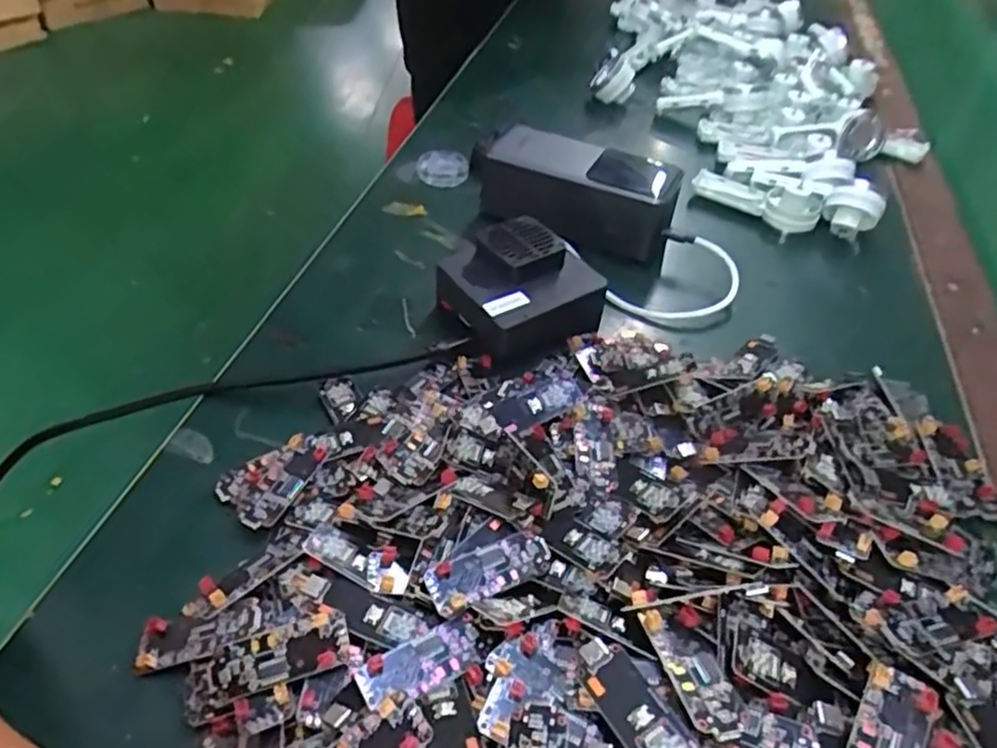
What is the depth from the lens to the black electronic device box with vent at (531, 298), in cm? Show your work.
Edge pixels: (483, 227), (592, 333)
Physical size across the view: about 8.7 cm
Apparent size = sqrt((592 - 483)^2 + (333 - 227)^2) = 152 px
Focal length: about 690 px
Distance from the camera = focal length * physical size / apparent size = 690 * 8.7 / 152 = 39.5 cm
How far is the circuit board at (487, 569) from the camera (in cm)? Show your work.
Edge pixels: (430, 597), (546, 543)
Physical size across the view: about 5.0 cm
Apparent size = sqrt((546 - 430)^2 + (597 - 543)^2) = 128 px
Distance from the camera = focal length * physical size / apparent size = 690 * 5.0 / 128 = 27.0 cm
